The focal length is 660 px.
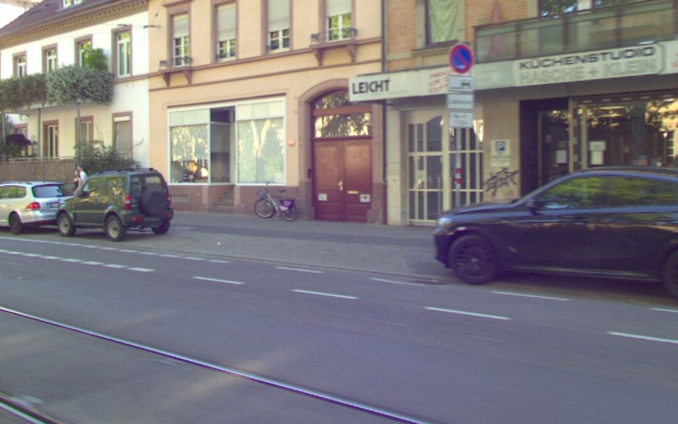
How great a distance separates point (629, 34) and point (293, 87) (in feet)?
31.5

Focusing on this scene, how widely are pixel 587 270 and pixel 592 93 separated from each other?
285 inches

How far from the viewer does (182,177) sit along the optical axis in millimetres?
24433

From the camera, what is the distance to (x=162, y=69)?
23832 millimetres

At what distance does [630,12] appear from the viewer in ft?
45.0

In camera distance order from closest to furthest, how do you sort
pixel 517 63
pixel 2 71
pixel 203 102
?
pixel 517 63, pixel 203 102, pixel 2 71

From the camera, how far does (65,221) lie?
17.0m

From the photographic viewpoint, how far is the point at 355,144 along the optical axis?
761 inches

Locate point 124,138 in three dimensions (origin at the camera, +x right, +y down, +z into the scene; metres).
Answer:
(-8.56, -2.81, 25.58)

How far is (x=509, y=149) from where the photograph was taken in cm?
1649

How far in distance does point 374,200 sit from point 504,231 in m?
8.98

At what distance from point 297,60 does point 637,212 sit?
13.1 m

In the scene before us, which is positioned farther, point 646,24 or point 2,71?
point 2,71

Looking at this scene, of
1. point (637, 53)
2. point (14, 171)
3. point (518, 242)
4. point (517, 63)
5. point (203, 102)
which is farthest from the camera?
point (14, 171)

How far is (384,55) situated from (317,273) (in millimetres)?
8674

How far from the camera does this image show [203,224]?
791 inches

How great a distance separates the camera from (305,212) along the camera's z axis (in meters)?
20.2

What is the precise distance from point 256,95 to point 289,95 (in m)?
1.44

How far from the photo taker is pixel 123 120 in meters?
25.2

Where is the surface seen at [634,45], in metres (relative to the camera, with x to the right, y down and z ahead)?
(5.88, -3.26, 13.60)

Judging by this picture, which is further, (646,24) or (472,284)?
(646,24)

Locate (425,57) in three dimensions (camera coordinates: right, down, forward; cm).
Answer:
(227, -400, 1765)

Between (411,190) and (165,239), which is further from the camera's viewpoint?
(411,190)
